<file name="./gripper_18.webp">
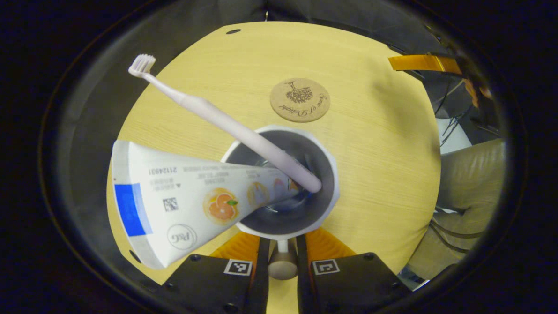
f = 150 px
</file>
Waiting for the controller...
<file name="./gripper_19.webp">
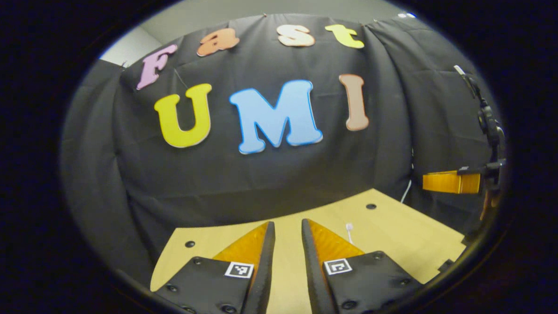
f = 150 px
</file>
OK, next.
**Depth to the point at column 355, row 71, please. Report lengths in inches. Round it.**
24

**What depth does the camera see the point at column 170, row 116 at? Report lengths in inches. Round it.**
22

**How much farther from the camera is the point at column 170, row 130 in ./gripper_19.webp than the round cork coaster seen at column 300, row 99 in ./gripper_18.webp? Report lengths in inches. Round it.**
14

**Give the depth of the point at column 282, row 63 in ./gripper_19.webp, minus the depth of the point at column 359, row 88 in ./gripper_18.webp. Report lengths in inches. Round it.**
15

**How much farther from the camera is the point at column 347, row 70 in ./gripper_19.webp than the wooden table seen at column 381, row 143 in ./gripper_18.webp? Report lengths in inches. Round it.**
17

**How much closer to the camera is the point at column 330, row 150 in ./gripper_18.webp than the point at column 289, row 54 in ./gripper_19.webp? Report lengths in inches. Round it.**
16

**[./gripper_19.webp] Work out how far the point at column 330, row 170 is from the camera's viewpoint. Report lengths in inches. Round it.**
30

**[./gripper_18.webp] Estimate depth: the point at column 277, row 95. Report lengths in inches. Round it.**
9

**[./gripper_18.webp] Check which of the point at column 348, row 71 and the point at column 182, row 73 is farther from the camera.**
point at column 182, row 73

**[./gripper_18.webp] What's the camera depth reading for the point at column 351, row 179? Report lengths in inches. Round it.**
7

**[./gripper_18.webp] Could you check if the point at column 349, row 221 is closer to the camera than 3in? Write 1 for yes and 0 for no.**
0

